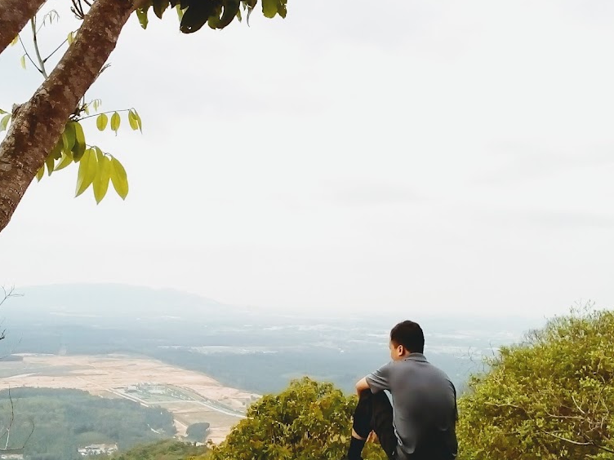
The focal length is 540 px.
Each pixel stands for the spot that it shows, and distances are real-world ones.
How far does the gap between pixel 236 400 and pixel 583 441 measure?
2913cm

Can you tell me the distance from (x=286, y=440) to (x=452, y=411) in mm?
3207

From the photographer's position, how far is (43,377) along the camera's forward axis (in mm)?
26159

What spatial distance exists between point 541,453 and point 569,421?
53cm

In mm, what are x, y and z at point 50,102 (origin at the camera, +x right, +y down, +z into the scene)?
(-784, -391, 1634)

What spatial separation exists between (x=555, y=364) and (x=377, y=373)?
14.8ft

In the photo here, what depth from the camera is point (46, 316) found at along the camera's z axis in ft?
205

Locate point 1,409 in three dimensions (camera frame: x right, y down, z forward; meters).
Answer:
(-6.02, 3.51, 10.83)

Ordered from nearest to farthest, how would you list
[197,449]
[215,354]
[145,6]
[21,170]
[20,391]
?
[21,170] → [145,6] → [197,449] → [20,391] → [215,354]

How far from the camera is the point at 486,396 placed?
7420 mm

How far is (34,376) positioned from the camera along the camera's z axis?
25729mm

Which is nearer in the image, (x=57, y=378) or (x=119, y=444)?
(x=119, y=444)

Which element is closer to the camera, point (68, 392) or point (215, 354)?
point (68, 392)

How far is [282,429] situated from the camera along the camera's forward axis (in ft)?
23.0

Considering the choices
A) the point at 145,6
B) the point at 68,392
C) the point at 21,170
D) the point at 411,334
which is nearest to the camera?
the point at 21,170

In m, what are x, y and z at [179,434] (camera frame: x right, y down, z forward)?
(-5.65, 9.02, 24.40)

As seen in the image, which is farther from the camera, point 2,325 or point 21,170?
point 2,325

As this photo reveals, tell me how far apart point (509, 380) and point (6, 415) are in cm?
725

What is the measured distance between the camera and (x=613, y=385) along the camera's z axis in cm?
698

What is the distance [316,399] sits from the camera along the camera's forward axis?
712 cm

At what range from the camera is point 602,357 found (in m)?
7.28

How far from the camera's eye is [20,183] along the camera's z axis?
1549 mm

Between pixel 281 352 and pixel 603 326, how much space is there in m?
41.4
